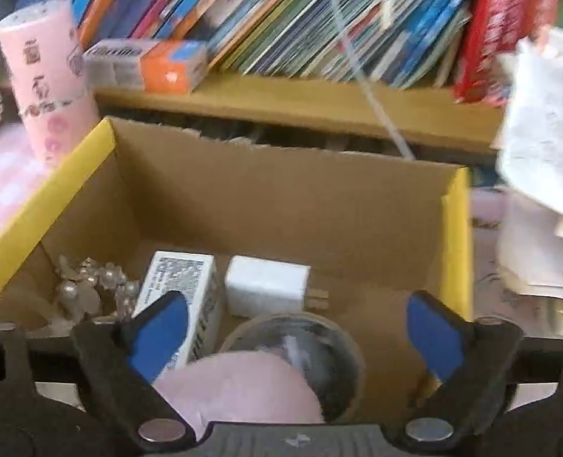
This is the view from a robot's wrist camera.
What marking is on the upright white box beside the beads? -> Small black printed text
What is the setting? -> An open cardboard box sits in front of a shelf of books.
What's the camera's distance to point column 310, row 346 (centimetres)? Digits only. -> 26.3
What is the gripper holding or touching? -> A smooth, rounded pale pink object is between the gripper's fingers, though it isn't clear whether they are touching it.
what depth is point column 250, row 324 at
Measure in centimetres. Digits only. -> 26.5
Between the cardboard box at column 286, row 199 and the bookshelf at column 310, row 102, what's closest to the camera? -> cardboard box
